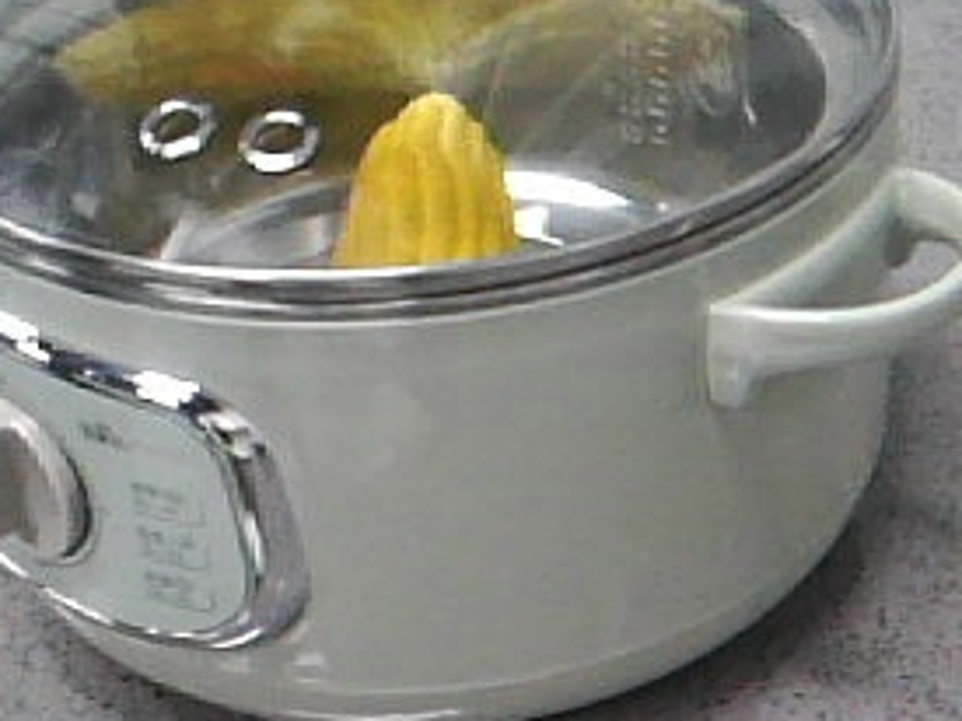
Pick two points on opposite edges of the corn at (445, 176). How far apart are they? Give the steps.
Real size ≈ 4.1 cm
Edges: (356, 187), (505, 169)
Apparent size = √((505 − 356)² + (187 − 169)²) = 150 px
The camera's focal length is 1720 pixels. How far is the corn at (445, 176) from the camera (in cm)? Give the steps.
Distance = focal length × real size / apparent size = 1720 × 4.1 / 150 = 47.0 cm
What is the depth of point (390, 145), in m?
0.467
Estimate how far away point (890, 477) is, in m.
0.498
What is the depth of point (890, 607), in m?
0.457
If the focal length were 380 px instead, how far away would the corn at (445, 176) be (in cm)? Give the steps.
Distance = focal length × real size / apparent size = 380 × 4.1 / 150 = 10.4 cm
